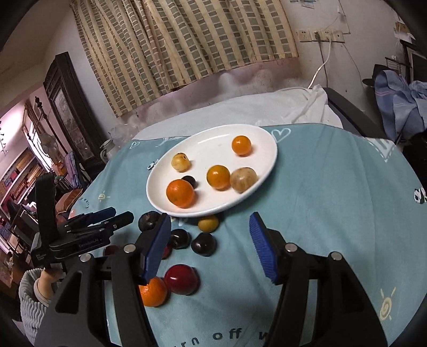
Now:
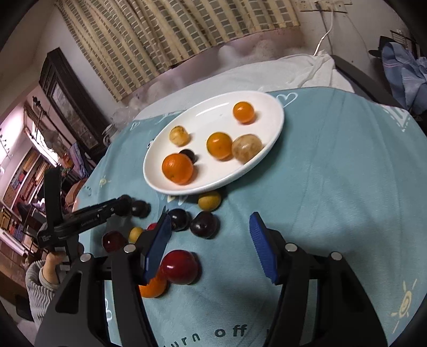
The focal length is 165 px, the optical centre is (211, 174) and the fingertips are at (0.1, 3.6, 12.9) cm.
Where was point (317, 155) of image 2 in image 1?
[304, 187]
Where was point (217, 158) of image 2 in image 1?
[216, 188]
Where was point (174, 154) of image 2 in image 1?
[177, 180]
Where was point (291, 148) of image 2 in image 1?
[282, 180]
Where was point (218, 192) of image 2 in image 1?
[216, 217]
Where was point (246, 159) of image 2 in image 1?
[242, 189]
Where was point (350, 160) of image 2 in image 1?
[333, 192]
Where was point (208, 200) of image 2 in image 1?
[207, 222]
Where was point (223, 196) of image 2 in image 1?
[220, 220]
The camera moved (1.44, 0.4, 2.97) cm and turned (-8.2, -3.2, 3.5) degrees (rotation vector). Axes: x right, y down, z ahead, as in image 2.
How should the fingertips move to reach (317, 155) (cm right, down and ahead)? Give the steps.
In image 1: (304, 187)
Lens distortion: too large to triangulate
Depth by eye ≈ 15.3 cm
Right of the camera ≈ 11.6 cm
Down from the camera ≈ -2.1 cm
From the fingertips = (right, down, depth) - fingertips = (11.6, -2.1, 15.3) - (0.1, 3.6, 12.9) = (11.5, -5.7, 2.4) cm
If I closed now, would that point be between the fingertips? no
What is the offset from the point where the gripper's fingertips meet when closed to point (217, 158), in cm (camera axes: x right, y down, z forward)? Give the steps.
In image 1: (216, 188)
Lens distortion: small
With the camera's turn undone = (216, 188) rotated by (8.2, 3.2, -3.5) degrees = (225, 164)
Parallax in x = 225 - 217 = 8 px, too small to triangulate
Depth by eye ≈ 23.0 cm
Right of the camera = (x - centre x) · depth / focal length = (217 - 211) · 23.0 / 165 = 0.8 cm
Down from the camera = (y - centre y) · depth / focal length = (158 - 174) · 23.0 / 165 = -2.2 cm
From the fingertips = (right, down, depth) - fingertips = (0.8, -2.2, 23.0) - (0.1, 3.6, 12.9) = (0.7, -5.8, 10.1) cm
If I closed now, would that point be between the fingertips? no
